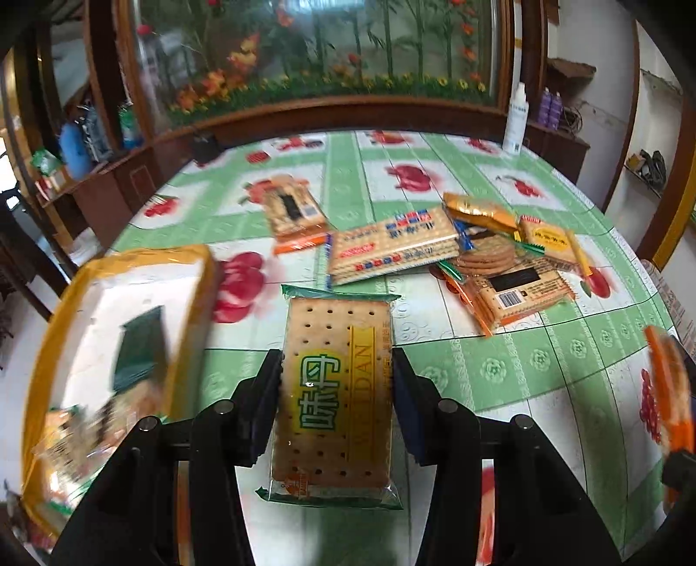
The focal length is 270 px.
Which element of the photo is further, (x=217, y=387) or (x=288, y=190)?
(x=288, y=190)

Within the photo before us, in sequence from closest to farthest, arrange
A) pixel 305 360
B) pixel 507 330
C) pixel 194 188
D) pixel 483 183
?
pixel 305 360 → pixel 507 330 → pixel 483 183 → pixel 194 188

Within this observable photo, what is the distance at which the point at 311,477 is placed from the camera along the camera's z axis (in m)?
0.079

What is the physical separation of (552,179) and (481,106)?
939mm

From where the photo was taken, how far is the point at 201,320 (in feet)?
0.615

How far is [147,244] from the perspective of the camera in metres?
0.302

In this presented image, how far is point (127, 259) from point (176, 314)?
9.4 cm

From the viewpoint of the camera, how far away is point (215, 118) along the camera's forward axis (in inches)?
38.36

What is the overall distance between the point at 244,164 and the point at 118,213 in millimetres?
1190

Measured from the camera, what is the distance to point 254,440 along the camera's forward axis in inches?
2.69

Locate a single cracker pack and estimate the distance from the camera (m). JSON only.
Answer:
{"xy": [292, 209], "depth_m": 0.278}

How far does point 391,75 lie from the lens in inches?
36.48

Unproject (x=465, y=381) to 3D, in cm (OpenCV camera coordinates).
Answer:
(9.0, 6.6, 16.1)

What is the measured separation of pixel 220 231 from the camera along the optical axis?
0.984 feet

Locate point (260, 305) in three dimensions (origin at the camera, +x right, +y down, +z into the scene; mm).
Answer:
(-62, 17, 219)

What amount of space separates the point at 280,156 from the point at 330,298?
1.369 ft

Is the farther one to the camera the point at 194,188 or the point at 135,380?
the point at 194,188

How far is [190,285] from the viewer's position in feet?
0.776

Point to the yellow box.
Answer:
[61, 331]

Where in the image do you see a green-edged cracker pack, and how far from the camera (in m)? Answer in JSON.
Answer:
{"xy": [335, 392], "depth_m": 0.099}
